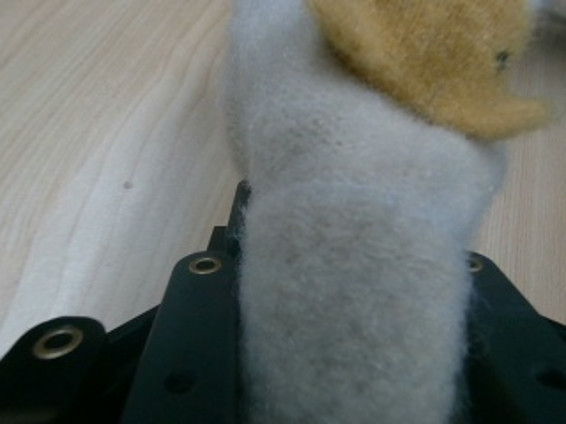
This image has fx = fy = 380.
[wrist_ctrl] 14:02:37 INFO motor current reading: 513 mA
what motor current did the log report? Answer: 513 mA
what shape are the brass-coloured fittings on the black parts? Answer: round, ring-like
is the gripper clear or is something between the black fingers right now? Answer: A fuzzy grey item is sitting between the black fingers.
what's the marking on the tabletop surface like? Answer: It has a light wood grain with fine streaks and a small dark spot.
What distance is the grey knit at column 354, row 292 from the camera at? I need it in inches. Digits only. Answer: 2.4
